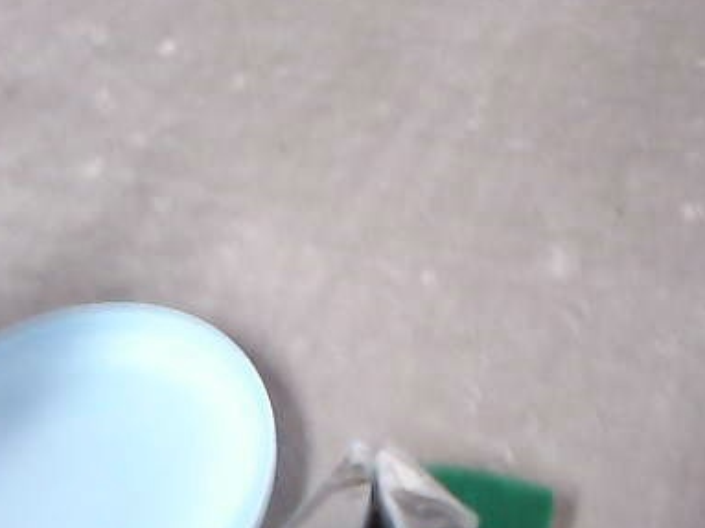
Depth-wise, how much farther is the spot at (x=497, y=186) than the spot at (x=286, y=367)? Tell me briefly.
It's 74 mm farther away.
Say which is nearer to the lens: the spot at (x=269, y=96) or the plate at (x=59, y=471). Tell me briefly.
The plate at (x=59, y=471) is nearer.
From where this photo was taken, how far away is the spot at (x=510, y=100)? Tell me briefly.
The spot at (x=510, y=100) sits about 567 mm away.
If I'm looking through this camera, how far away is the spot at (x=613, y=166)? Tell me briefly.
Looks like 512 mm.
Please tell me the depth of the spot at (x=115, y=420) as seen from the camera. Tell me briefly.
Its depth is about 419 mm.
